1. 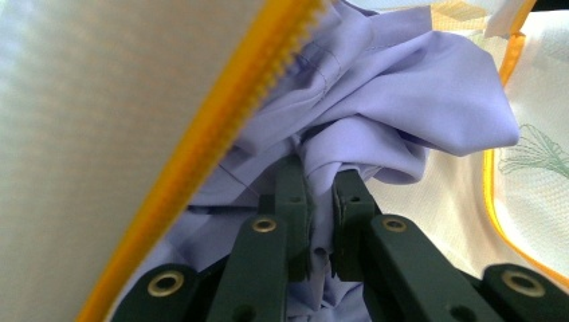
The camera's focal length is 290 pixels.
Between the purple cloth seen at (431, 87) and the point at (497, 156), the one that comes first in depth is the purple cloth seen at (431, 87).
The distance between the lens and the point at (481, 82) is 91 millimeters.
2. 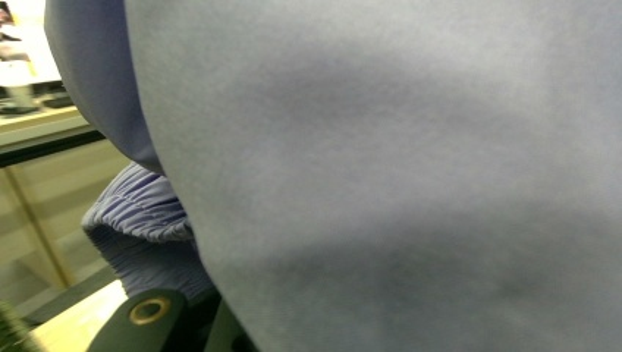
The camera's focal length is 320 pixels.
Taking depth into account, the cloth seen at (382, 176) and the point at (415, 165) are 6 millimeters apart.
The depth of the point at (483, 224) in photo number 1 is 158 millimeters.
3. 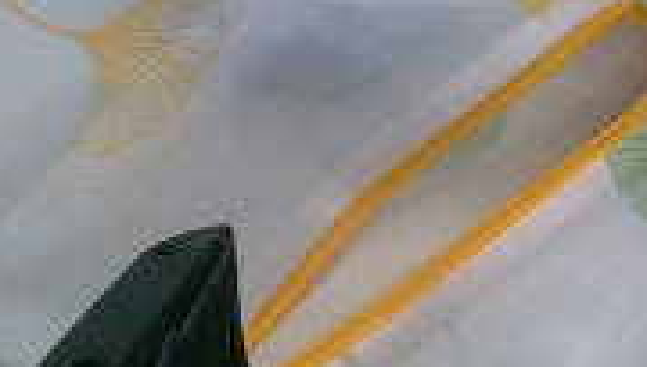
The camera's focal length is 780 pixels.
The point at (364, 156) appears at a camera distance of 224 millimeters.
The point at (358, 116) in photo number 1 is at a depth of 98 millimeters.
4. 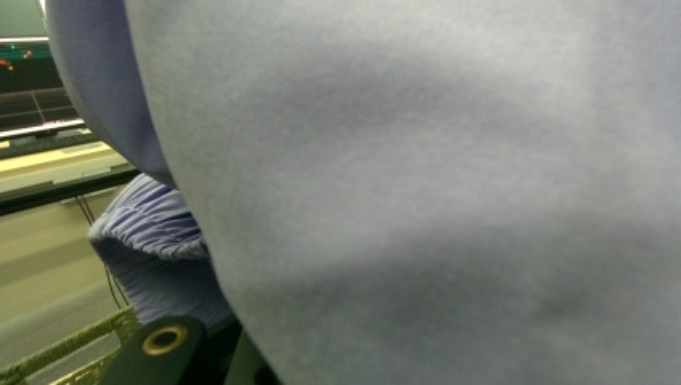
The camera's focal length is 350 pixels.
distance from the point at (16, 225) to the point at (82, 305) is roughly 385 millimeters
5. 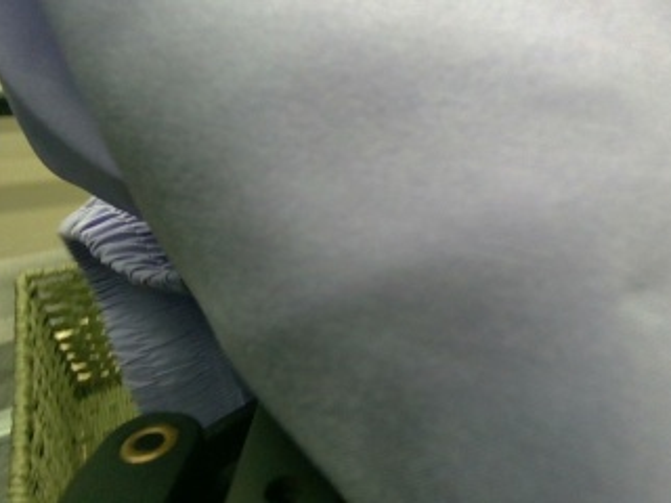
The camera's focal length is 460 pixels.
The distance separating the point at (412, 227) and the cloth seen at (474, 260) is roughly 7 millimeters.
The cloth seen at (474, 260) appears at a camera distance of 46 millimeters.
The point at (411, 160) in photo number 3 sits 225 millimeters from the camera.
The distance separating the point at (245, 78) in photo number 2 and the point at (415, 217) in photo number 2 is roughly 36 millimeters.
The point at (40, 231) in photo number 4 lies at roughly 1201 millimeters from the camera.
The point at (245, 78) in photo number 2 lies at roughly 53 millimeters from the camera.
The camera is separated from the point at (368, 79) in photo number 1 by 95 millimeters.
